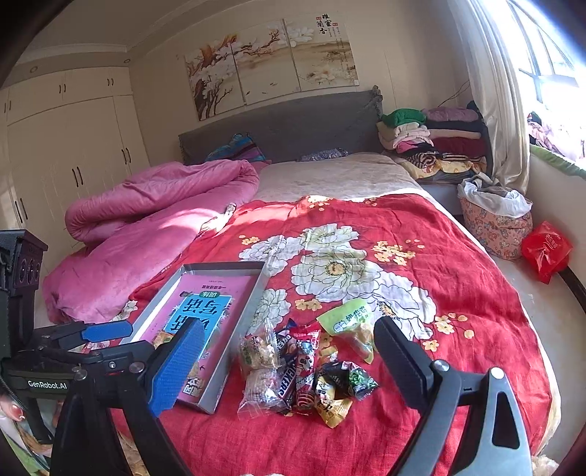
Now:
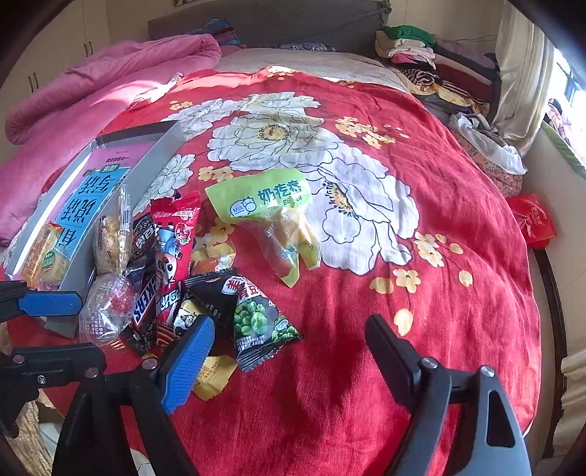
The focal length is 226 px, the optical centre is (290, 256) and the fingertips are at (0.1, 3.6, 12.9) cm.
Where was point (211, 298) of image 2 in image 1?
[336, 372]
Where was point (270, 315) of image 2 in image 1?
[365, 376]
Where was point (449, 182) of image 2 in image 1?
[453, 275]
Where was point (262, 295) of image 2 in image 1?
[360, 367]
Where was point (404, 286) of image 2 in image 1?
[430, 349]
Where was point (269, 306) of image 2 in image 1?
[364, 372]
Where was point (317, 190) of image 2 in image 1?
[374, 308]
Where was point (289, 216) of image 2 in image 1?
[365, 327]
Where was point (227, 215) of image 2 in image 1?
[332, 332]
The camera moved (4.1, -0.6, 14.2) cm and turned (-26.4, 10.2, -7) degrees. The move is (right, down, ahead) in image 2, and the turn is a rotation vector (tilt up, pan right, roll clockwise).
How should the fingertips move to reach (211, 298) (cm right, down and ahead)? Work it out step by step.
Match in image 1: (336, 372)
Lens distortion: too large to triangulate
Depth ~ 12.0 cm
Right of the camera ~ -4.4 cm
Down from the camera ~ 2.4 cm
From the fingertips = (right, down, depth) - fingertips = (-4.4, 2.4, 12.0) - (0.1, 3.6, 12.9) = (-4.5, -1.2, -0.9) cm
Is that point where the fingertips would close? maybe
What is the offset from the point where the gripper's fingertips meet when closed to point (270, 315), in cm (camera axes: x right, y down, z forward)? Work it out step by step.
Match in image 1: (365, 376)
Lens distortion: too large to triangulate
Depth ~ 12.2 cm
Right of the camera = (x - centre x) * depth / focal length = (270 - 290) * 12.2 / 226 = -1.1 cm
Down from the camera = (y - centre y) * depth / focal length = (315 - 256) * 12.2 / 226 = 3.2 cm
From the fingertips = (right, down, depth) - fingertips = (-1.1, 3.2, 12.2) - (0.1, 3.6, 12.9) = (-1.2, -0.4, -0.7) cm
Is that point where the fingertips would close? yes
